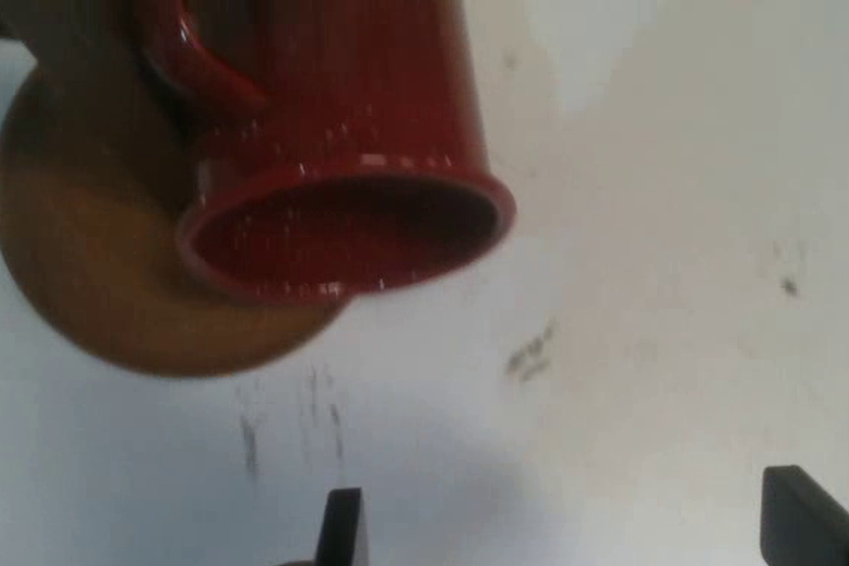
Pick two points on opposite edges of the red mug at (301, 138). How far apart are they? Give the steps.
True span ≈ 8.0 cm
Edge pixels: (196, 158), (477, 107)
Span in the image = sqrt((477 - 196)^2 + (158 - 107)^2) = 286 px
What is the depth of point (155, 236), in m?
0.35
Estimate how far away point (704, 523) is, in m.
0.35
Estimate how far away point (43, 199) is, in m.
0.35
